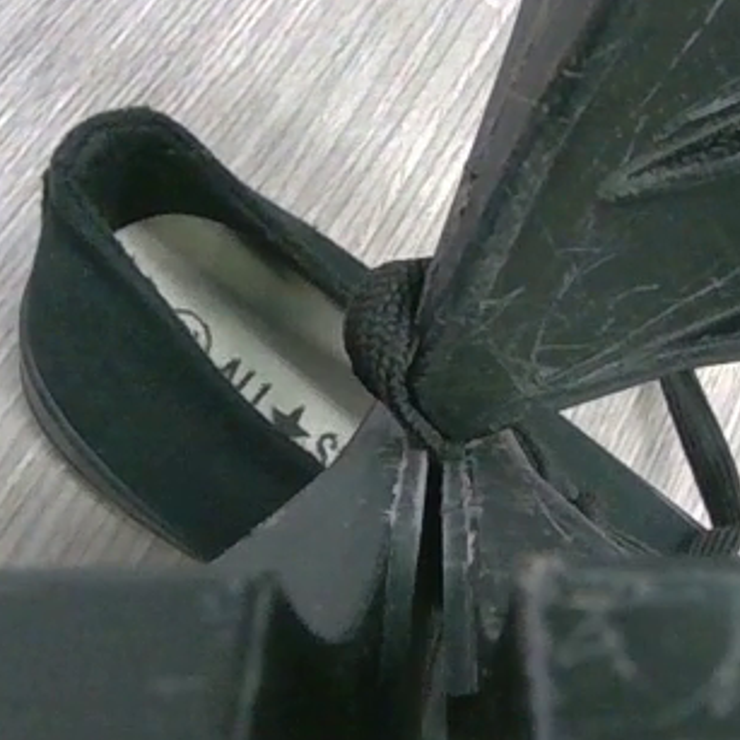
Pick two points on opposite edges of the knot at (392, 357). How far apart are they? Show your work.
Real size: about 1.8 cm
Endpoints: (381, 265), (400, 423)
Size in the image = sqrt((400 - 381)^2 + (423 - 265)^2) = 159 px
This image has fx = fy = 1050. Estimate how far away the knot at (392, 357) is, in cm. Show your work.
Depth = focal length * real size / size in the image = 1050 * 1.8 / 159 = 11.9 cm
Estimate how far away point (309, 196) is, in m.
0.253
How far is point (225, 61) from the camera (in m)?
0.260
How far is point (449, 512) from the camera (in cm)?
9.7
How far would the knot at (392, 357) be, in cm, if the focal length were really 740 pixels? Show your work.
Depth = focal length * real size / size in the image = 740 * 1.8 / 159 = 8.4 cm
